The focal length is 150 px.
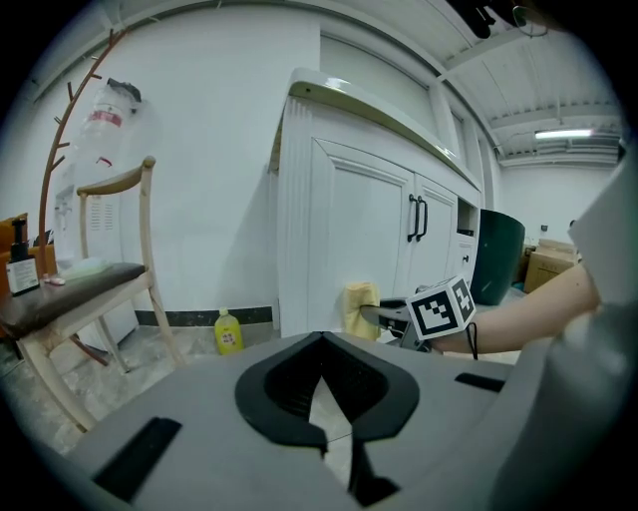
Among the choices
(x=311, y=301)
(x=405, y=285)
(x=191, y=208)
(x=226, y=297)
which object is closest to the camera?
(x=311, y=301)

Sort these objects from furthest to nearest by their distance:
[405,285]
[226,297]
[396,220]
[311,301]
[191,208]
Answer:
[226,297]
[191,208]
[405,285]
[396,220]
[311,301]

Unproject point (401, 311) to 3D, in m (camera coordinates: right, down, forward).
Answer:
(0.137, 0.094, 0.224)

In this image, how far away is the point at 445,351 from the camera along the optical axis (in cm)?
17.4

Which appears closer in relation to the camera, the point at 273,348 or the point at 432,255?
the point at 273,348

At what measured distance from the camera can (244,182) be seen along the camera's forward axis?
24.33 inches

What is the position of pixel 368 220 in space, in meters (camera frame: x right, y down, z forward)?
(0.106, -0.076, 0.307)

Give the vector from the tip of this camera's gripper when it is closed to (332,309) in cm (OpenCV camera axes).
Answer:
(2.1, 6.2, 20.0)

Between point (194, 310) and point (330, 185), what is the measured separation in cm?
85.1

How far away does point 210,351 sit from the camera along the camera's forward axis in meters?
0.498

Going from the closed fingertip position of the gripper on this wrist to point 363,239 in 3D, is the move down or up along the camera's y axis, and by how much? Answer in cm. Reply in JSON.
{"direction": "up", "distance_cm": 8.9}

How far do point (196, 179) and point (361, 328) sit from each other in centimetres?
86.8

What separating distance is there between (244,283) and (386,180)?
71.4 centimetres

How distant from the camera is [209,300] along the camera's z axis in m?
0.641

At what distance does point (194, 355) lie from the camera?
45.3 centimetres

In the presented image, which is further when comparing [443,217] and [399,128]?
[443,217]

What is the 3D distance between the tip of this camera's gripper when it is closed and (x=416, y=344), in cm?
17.9

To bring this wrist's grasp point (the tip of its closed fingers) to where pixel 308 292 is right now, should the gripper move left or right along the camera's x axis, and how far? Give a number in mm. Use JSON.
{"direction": "left", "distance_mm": 27}

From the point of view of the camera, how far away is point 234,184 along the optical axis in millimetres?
605

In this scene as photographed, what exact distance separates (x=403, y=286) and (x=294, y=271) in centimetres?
30.7

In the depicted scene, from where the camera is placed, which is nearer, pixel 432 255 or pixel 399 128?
pixel 399 128

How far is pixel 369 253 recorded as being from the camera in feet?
1.053

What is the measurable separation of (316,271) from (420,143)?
452 mm

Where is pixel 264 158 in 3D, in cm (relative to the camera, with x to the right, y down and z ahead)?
(-25.9, -46.9, 62.7)

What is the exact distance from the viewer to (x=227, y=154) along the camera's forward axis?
56.7 cm

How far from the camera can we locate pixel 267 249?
0.700m

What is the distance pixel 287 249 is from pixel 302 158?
162 millimetres
